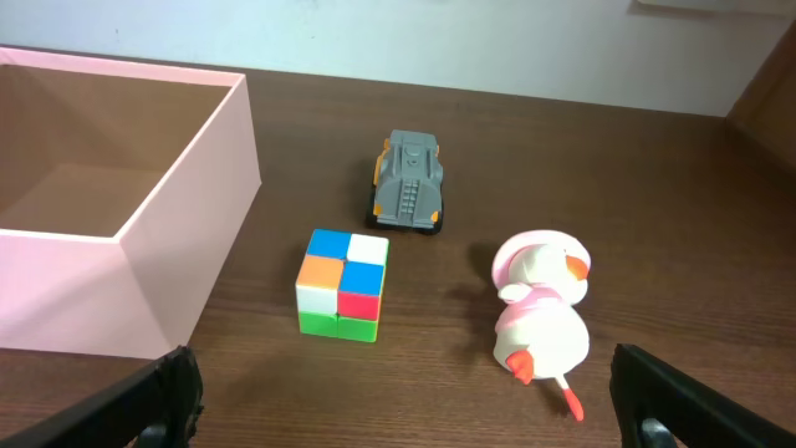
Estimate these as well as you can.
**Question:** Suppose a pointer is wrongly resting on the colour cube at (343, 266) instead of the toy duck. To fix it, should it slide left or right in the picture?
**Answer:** Right.

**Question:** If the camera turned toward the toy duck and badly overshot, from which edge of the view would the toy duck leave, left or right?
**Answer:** Left.

